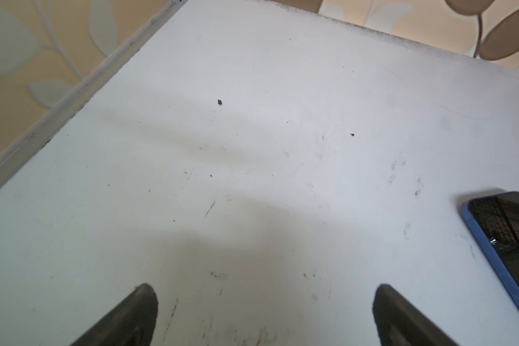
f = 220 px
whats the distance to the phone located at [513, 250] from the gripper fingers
8.4 inches

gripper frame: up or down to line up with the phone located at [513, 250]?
down

